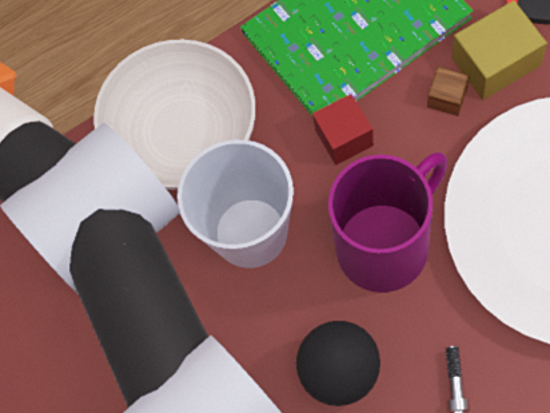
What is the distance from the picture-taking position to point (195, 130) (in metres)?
1.005

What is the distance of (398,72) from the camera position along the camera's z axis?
100.8 cm

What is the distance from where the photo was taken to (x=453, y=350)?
90.6 centimetres

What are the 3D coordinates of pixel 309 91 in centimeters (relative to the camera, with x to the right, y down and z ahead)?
(3.0, -10.2, 99.5)

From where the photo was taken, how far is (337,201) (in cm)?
88.1

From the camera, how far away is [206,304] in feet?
3.135

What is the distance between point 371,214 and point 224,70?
0.598ft

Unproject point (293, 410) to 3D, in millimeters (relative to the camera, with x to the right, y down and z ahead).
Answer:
(15, 165, 919)

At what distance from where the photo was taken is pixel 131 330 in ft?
2.268

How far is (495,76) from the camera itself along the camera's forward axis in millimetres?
956

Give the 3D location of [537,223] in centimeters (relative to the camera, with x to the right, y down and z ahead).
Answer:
(22.3, 1.5, 94.4)

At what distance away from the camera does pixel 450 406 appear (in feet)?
2.921

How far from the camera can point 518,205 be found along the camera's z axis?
952mm
